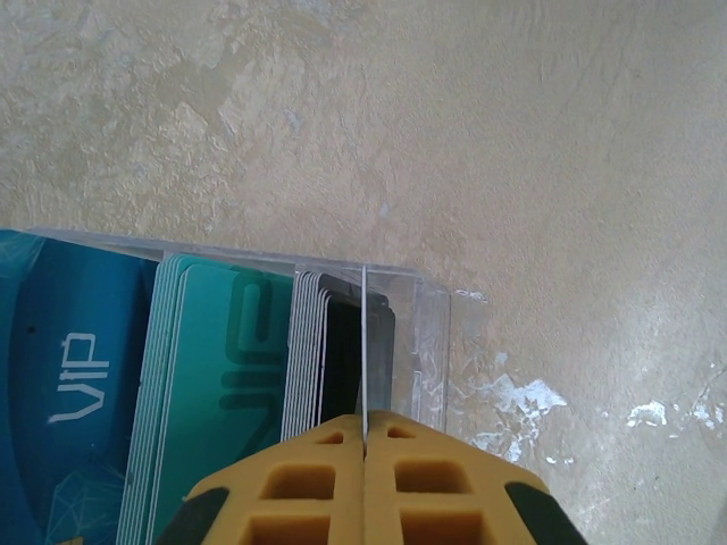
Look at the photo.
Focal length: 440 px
Which is closest to the camera between the spot at (155, 458) and the spot at (661, 310)?
Answer:
That's the spot at (155, 458).
Estimate the distance from the camera to the spot at (223, 122).
Answer:
Somewhere near 17.9 centimetres.
Depth reading at the spot at (541, 201)?
Answer:
17.5 centimetres or so.
What is the Euclidean distance between the spot at (155, 458) and the spot at (663, 169)?
Answer:
~20.5 centimetres
What's the depth of the spot at (462, 293) in this frame?
Answer:
Maybe 16.9 centimetres.
Measure how far the spot at (541, 201) and the spot at (573, 198) are from each other.
Answer:
I'd say 1.3 centimetres.
What distance separates the spot at (663, 169) from the camera?
Answer:
It's 17.8 centimetres away.
